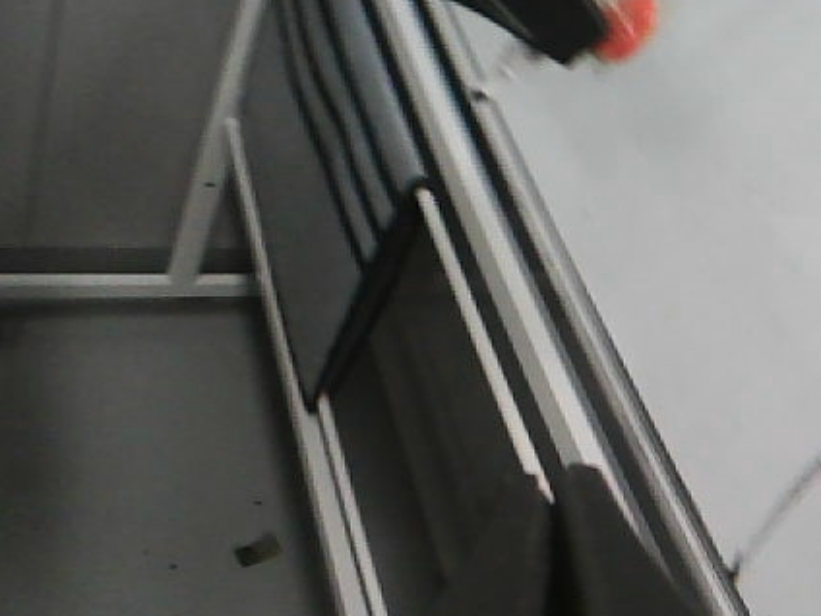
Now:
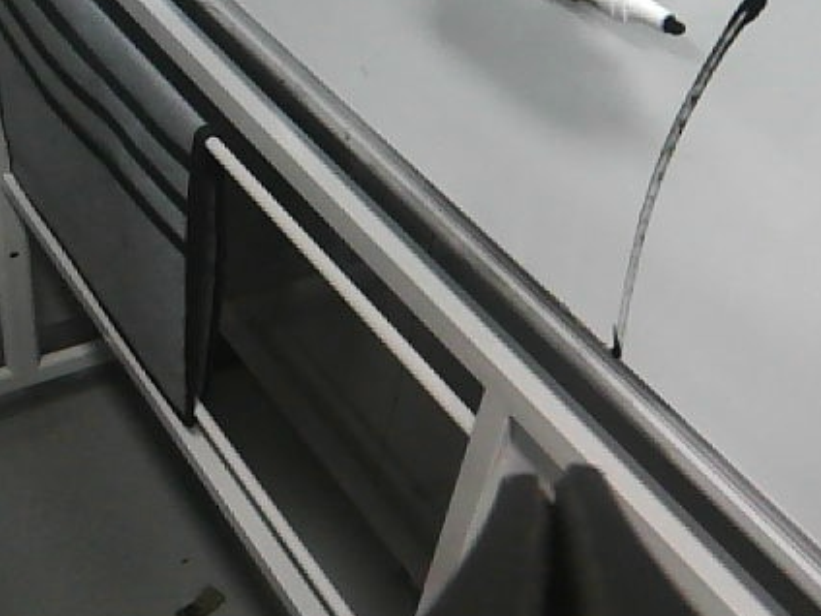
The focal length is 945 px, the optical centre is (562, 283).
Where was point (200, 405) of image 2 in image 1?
[324, 397]
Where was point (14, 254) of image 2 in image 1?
[210, 184]
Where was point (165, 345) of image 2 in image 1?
[315, 337]
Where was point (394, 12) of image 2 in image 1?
[633, 179]
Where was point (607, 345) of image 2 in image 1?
[724, 563]
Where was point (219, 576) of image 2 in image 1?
[282, 527]
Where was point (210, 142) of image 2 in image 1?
[421, 192]
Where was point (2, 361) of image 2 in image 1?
[166, 269]
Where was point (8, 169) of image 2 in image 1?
[236, 116]
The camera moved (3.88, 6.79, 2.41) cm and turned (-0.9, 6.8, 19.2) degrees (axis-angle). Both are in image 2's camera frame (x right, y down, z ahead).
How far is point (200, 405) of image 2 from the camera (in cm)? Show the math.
Match in image 1: (324, 397)
Lens distortion: small
With the camera's turn undone = (324, 397) rotated by (0.9, -6.8, -19.2) degrees = (254, 479)
Parallax in y = 479 − 405 = 74 px
Pixels from centre = 479 − 283 = 196 px
Depth = (focal length × move down − pixels from centre × move ahead) ÷ parallax = (945 × 6.79 − 196 × 2.41) ÷ 74 = (6416.55 − 472.36) ÷ 74 = 5944.19 ÷ 74 = 80.3 cm
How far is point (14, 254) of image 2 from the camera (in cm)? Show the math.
Match in image 1: (210, 184)
Lens distortion: small
With the camera's turn undone = (210, 184) rotated by (0.9, -6.8, -19.2) degrees = (61, 311)
Parallax in y = 311 − 254 = 57 px
Pixels from centre = 311 − 283 = 28 px
Depth = (focal length × move down − pixels from centre × move ahead) ÷ parallax = (945 × 6.79 − 28 × 2.41) ÷ 57 = (6416.55 − 67.48) ÷ 57 = 6349.07 ÷ 57 = 111.4 cm
